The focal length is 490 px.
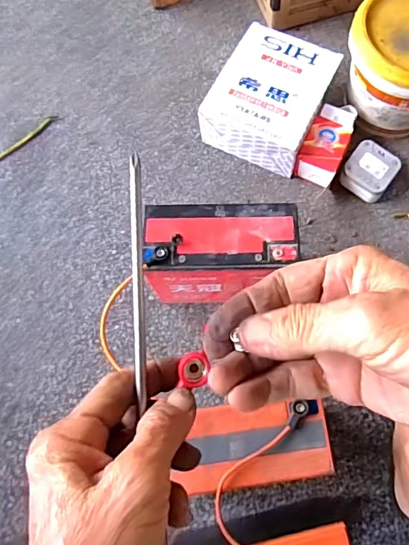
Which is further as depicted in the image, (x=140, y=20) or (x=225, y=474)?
(x=140, y=20)

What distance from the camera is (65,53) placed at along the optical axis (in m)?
0.836

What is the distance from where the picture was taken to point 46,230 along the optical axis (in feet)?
2.518

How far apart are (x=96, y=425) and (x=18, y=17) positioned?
0.870 m

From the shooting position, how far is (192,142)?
0.776m

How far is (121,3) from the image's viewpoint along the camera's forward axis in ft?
2.818

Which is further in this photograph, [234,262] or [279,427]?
[234,262]

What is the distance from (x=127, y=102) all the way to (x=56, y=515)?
2.341 ft

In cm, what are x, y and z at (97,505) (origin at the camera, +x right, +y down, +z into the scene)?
(-4.0, 8.8, 20.2)

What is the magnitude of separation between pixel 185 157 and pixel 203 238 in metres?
0.267

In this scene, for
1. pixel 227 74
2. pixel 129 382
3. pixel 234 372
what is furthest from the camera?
pixel 227 74

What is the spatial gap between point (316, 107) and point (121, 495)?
608 mm

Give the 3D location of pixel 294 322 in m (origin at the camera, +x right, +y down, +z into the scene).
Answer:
(0.039, 0.021, 0.211)

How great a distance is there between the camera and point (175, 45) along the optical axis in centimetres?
83.0

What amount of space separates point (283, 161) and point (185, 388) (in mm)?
504

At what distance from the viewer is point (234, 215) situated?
554 mm

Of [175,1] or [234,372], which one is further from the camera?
[175,1]

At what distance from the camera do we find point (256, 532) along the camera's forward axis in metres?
0.623

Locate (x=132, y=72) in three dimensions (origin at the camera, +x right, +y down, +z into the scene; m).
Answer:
(-0.123, -0.346, 0.819)

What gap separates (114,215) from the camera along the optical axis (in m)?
0.751

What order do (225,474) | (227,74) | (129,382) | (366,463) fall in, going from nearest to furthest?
(129,382)
(225,474)
(366,463)
(227,74)

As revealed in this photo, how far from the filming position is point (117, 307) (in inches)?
27.78

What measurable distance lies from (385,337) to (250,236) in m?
0.360
